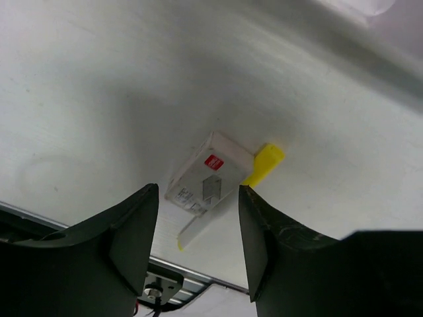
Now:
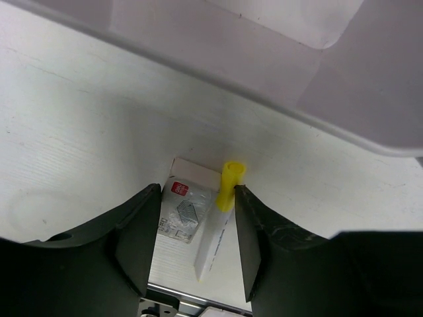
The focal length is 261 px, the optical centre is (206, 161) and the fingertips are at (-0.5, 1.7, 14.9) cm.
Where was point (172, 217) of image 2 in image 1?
[194, 190]
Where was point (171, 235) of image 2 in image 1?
[186, 207]
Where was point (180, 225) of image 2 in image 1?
[200, 199]
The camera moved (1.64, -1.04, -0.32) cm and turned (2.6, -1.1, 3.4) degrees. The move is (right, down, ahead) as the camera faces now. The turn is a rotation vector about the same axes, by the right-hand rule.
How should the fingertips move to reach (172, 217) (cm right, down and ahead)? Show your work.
In image 1: (194, 190)
Lens distortion: small
With the camera's turn undone = (194, 190) rotated by (-2.6, 1.1, -3.4) degrees = (201, 203)
Disparity in x = 201 − 172 = 29 px
Pixels from centre = 201 − 206 = -5 px
Depth = (focal length × move right − pixels from centre × move ahead) ÷ disparity = (261 × 1.64 − (-5) × (-0.32)) ÷ 29 = (428.04 − 1.6) ÷ 29 = 426.44 ÷ 29 = 14.7 cm
Right of the camera = (x − centre x) × depth ÷ focal length = (172 − 206) × 14.7 ÷ 261 = -1.9 cm
Down from the camera = (y − centre y) × depth ÷ focal length = (217 − 161) × 14.7 ÷ 261 = 3.2 cm
From the fingertips = (right, down, depth) − fingertips = (-1.9, 3.2, 14.7) − (-0.5, 1.7, 14.9) = (-1.4, 1.5, -0.2) cm
Between the fingers? yes
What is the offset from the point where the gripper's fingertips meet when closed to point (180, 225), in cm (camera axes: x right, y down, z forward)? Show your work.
In image 1: (200, 199)
Lens distortion: small
With the camera's turn undone = (200, 199) rotated by (-2.6, 1.1, -3.4) degrees = (208, 211)
Disparity in x = 208 − 180 = 28 px
Pixels from centre = 208 − 206 = 2 px
Depth = (focal length × move right − pixels from centre × move ahead) ÷ disparity = (261 × 1.64 − 2 × (-0.32)) ÷ 28 = (428.04 − (-0.64)) ÷ 28 = 428.68 ÷ 28 = 15.3 cm
Right of the camera = (x − centre x) × depth ÷ focal length = (180 − 206) × 15.3 ÷ 261 = -1.5 cm
Down from the camera = (y − centre y) × depth ÷ focal length = (225 − 161) × 15.3 ÷ 261 = 3.8 cm
From the fingertips = (right, down, depth) − fingertips = (-1.5, 3.8, 15.3) − (-0.5, 1.7, 14.9) = (-1.0, 2.1, 0.4) cm
Between the fingers? maybe
